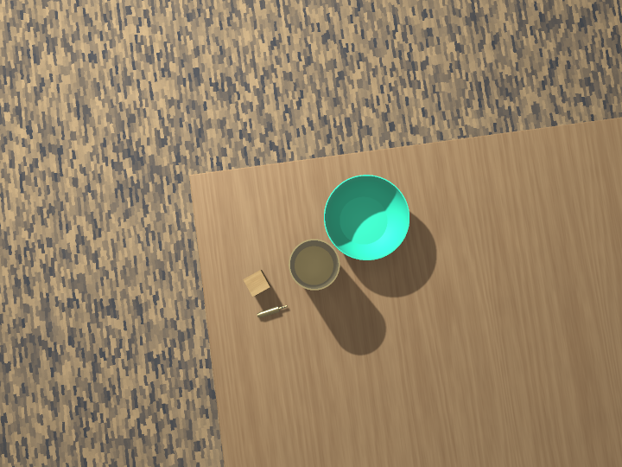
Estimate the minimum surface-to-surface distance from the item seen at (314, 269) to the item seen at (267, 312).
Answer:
42 mm
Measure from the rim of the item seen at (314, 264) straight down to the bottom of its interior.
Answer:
83 mm
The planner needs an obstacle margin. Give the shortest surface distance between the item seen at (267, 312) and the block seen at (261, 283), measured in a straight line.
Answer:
25 mm
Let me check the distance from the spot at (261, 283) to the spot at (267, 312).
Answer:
50 mm
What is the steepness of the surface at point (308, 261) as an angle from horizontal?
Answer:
0°
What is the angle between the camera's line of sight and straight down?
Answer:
4°
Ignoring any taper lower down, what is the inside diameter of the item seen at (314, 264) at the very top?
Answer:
68 mm
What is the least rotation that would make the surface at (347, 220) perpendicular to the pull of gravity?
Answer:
0°
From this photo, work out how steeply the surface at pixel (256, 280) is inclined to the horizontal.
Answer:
0°
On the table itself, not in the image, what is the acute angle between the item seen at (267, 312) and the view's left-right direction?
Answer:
18°
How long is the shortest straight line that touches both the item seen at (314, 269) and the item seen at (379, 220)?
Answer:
7 mm
